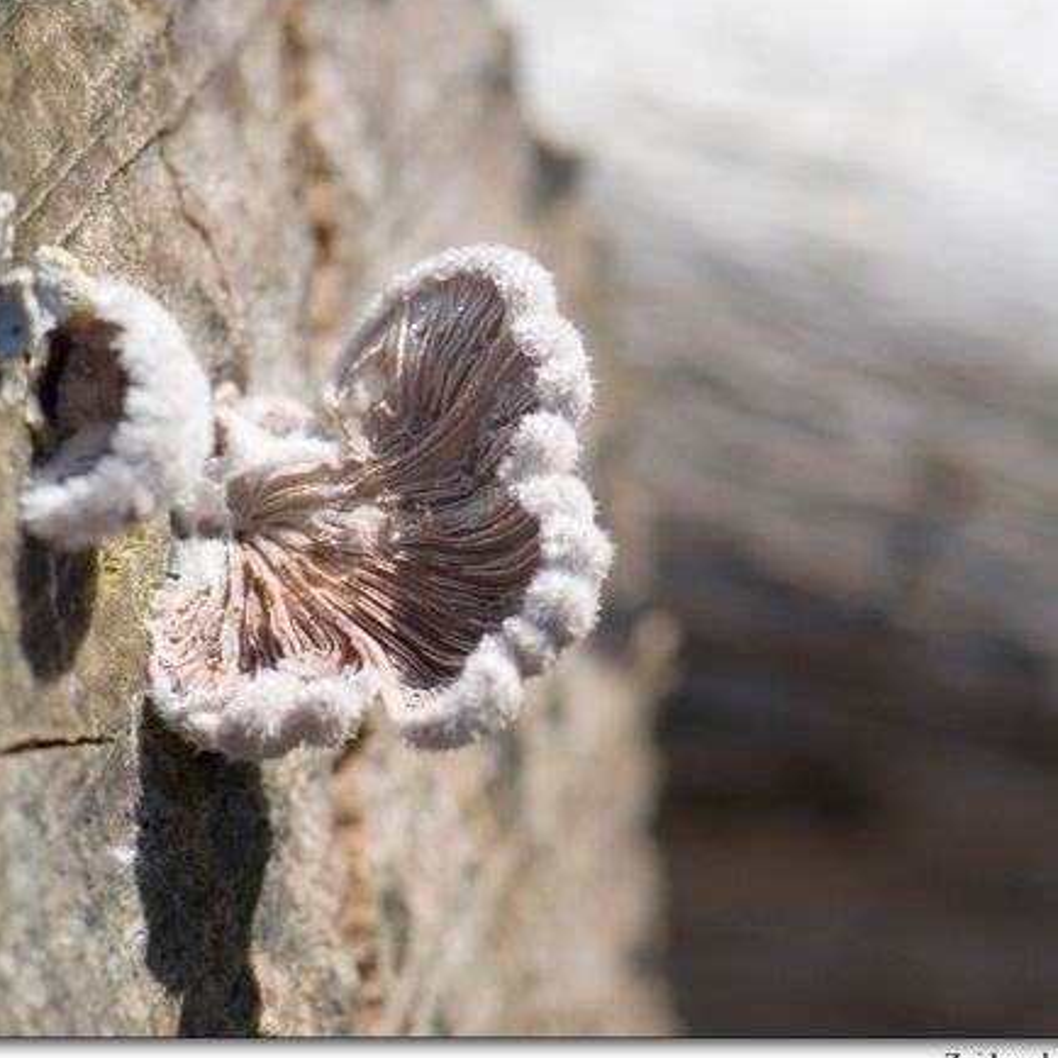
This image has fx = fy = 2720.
Question: In the real world, how wide is the fan-shaped mushroom cap seen at (396, 530)?
Answer: about 2.1 centimeters

